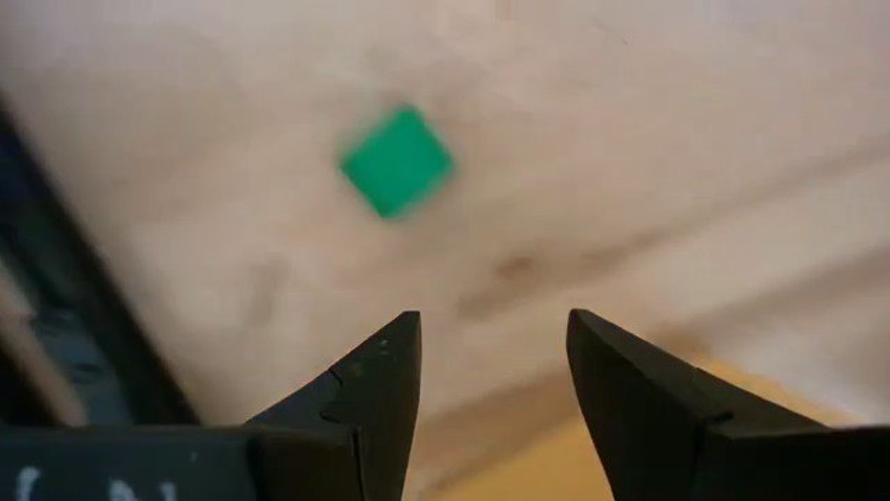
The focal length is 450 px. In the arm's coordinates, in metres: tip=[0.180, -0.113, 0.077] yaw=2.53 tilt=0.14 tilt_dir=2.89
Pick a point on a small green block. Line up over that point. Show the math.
Small green block: at (397, 166)
Spot straight below the gripper: (446, 240)
Gap right in the image ~ -0.019 m
Gap up in the image ~ 0.032 m
Image right, in the arm's axes = (cos(yaw), sin(yaw)) = (cos(2.53), sin(2.53)) = (-0.819, 0.574)
Image up, in the arm's axes = (-sin(yaw), cos(yaw)) = (-0.574, -0.819)
Move = gap right * image right + gap up * image up = -0.019 * (-0.819, 0.574) + 0.032 * (-0.574, -0.819) = (-0.003, -0.037) m
New position = tip + move = (0.180, -0.113) + (-0.003, -0.037) = (0.177, -0.150) m
Length of the move = sqrt((-0.003)**2 + (-0.037)**2) = 0.037 m
Lined up before the move (within 0.02 m)? 0.037 >= 0.02, so no
